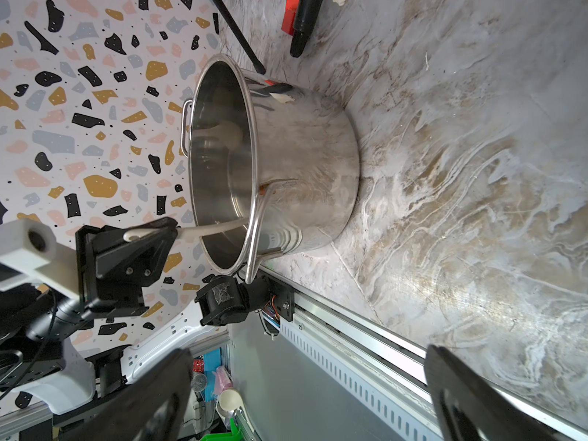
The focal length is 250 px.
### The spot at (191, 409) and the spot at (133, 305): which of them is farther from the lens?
the spot at (191, 409)

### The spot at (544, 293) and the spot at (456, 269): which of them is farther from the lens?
the spot at (456, 269)

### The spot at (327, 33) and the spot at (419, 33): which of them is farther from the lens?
the spot at (327, 33)

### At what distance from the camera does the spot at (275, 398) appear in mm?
around 617mm

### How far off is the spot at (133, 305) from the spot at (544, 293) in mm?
around 404mm

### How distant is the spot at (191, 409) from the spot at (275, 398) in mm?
around 885mm

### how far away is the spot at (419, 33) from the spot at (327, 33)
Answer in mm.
around 162mm

